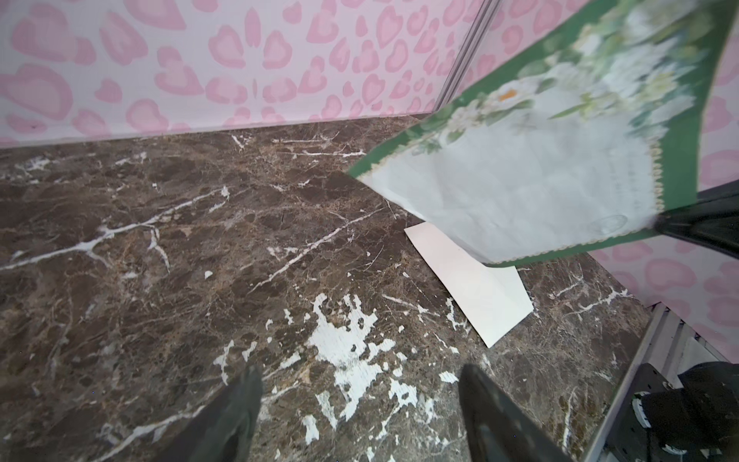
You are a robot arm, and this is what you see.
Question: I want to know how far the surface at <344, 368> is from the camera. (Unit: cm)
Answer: Approximately 31.4 cm.

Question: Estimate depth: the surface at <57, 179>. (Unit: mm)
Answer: I'd estimate 357 mm.

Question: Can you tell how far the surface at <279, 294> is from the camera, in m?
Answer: The surface at <279, 294> sits about 0.345 m away.

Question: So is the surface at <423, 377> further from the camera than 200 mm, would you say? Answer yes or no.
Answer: yes

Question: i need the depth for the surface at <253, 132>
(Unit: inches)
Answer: 20.8 in from the camera.

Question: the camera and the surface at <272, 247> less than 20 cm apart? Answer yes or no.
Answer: no

